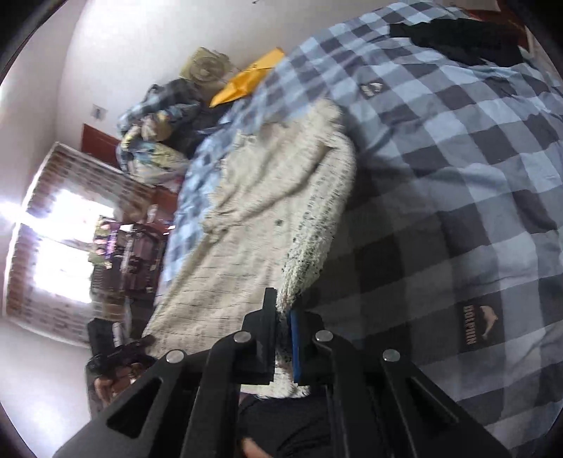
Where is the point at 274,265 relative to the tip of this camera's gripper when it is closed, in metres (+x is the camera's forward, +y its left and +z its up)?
(0.248, 0.015, -0.007)

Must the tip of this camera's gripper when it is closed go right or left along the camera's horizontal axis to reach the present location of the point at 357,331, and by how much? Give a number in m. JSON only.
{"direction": "right", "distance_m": 0.106}

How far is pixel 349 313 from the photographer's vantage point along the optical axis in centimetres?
29.1

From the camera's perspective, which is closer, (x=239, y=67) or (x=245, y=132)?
(x=245, y=132)

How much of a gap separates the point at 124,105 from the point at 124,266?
77.41 inches

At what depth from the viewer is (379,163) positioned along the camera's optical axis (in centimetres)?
32.0

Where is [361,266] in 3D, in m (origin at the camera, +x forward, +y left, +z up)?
(0.302, -0.117, -0.038)

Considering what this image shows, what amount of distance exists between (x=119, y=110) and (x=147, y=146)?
141.1 centimetres

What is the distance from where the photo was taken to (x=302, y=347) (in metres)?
0.076

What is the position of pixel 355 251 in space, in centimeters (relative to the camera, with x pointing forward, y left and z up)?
(31.5, -11.2, -1.7)

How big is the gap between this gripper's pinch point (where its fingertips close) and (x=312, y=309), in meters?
0.221

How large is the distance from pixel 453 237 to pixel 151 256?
291.6 cm

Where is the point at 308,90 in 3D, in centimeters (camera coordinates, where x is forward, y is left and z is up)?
(54.2, -8.1, 45.9)

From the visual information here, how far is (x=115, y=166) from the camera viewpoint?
2.868 metres

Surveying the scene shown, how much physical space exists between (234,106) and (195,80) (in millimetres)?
1210

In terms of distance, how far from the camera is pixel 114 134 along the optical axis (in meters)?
2.203

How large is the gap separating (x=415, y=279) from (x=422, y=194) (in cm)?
12.5

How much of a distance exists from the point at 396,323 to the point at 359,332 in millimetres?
54

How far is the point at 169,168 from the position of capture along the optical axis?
159.3cm

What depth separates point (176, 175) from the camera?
5.489 feet

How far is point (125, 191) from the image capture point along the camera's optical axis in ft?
10.152

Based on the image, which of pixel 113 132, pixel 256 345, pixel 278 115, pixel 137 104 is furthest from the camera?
pixel 113 132

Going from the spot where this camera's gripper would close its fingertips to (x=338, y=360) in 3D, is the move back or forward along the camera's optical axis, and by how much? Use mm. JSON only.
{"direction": "back", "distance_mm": 63}

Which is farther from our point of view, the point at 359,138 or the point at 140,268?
the point at 140,268

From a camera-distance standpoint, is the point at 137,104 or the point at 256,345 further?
the point at 137,104

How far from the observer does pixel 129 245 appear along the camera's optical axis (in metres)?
1.948

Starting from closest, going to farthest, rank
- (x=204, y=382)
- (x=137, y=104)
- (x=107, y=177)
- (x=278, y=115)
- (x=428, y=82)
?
(x=204, y=382)
(x=428, y=82)
(x=278, y=115)
(x=137, y=104)
(x=107, y=177)
